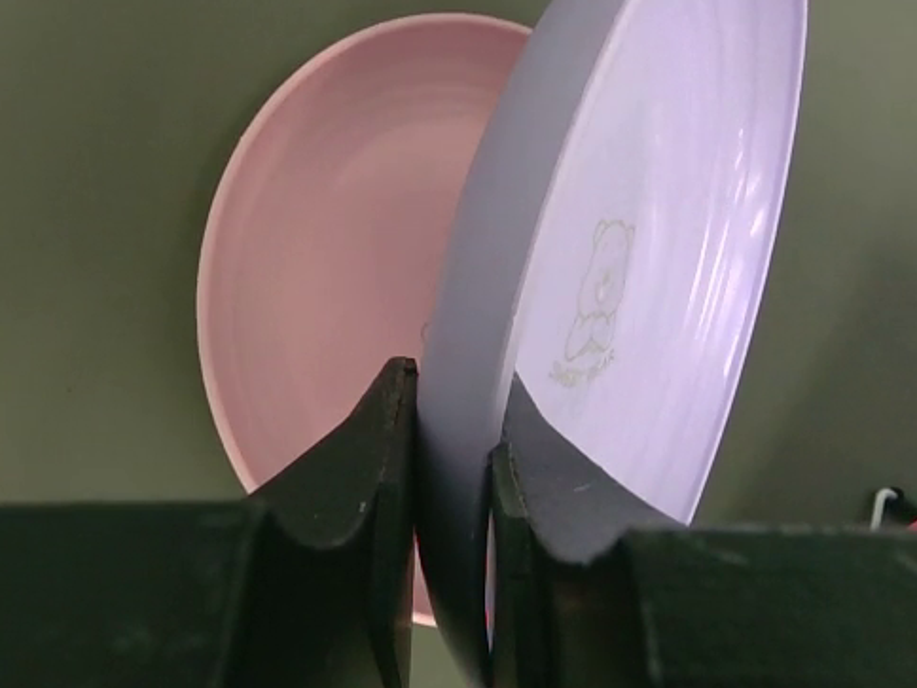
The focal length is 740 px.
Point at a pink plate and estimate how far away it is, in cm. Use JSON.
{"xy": [345, 175], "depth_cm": 24.4}
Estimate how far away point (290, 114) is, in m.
0.223
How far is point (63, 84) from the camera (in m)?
0.223
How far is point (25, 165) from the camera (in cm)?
21.6
